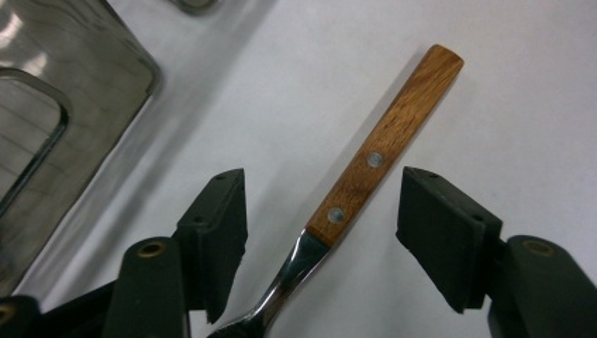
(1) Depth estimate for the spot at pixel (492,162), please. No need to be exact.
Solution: 13 cm
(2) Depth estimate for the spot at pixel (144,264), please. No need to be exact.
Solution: 6 cm
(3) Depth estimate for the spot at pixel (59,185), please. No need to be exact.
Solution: 11 cm
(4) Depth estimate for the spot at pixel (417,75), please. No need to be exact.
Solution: 13 cm
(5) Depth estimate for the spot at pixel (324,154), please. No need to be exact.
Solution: 13 cm
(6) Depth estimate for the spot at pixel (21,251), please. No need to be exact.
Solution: 11 cm
